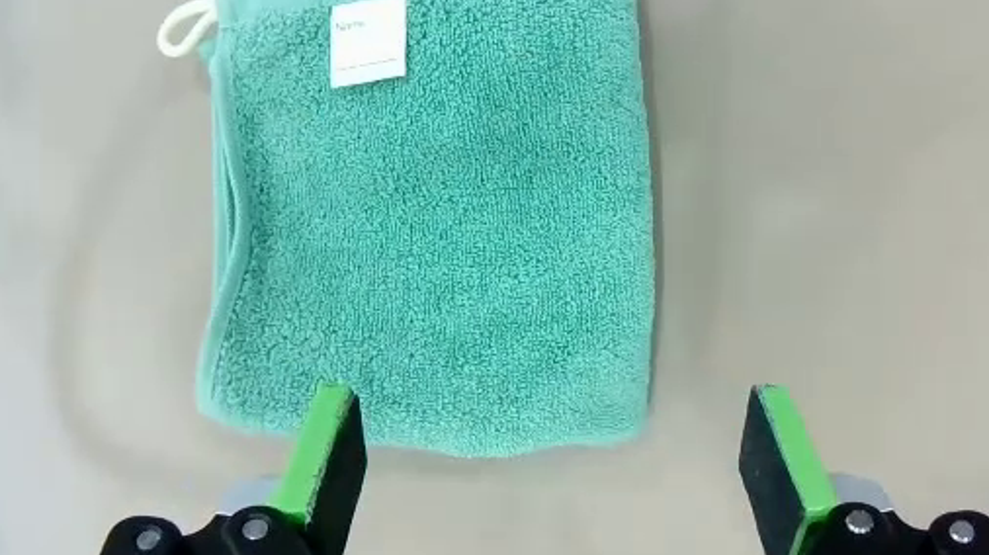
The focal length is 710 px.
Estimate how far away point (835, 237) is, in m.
0.240
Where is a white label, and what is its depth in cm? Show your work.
Pixel: (368, 40)
Edges: (368, 0), (368, 83)
Span in pixels = 83 - 0 = 83 px
Real span ≈ 3.1 cm
Distance = focal length * real span / span in pixels = 710 * 3.1 / 83 = 26.5 cm
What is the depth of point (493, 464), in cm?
28.2
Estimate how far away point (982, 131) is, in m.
0.222
